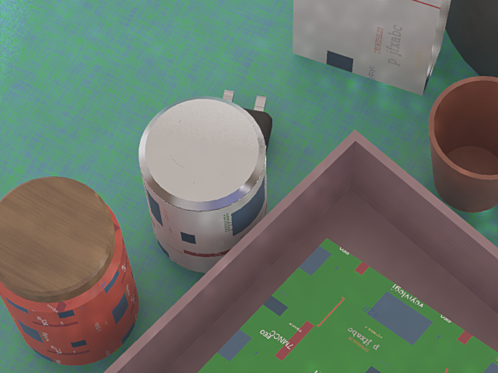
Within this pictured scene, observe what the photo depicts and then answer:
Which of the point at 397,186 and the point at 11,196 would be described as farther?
the point at 397,186

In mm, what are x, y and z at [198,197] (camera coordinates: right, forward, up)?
(-29, 797, -6)

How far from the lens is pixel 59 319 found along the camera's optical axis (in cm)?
78.6

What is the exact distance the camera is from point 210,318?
34.09 inches

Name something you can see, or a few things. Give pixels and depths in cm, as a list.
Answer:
- can (203, 179): 80.2 cm

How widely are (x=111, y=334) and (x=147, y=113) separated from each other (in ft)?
0.564

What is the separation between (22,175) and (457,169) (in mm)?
288

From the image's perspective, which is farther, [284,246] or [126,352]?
[284,246]

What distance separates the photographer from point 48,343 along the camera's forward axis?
0.830 m

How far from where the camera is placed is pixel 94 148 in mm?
934

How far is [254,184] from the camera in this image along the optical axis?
80.4cm

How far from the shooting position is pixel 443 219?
834 millimetres

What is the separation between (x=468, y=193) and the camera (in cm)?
86.9

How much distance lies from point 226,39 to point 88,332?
0.826ft

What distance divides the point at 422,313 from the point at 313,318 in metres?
0.063

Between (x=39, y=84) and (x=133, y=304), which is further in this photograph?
(x=39, y=84)

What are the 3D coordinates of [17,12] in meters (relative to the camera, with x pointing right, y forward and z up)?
(-0.162, 0.978, 0.122)

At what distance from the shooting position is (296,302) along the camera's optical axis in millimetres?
813
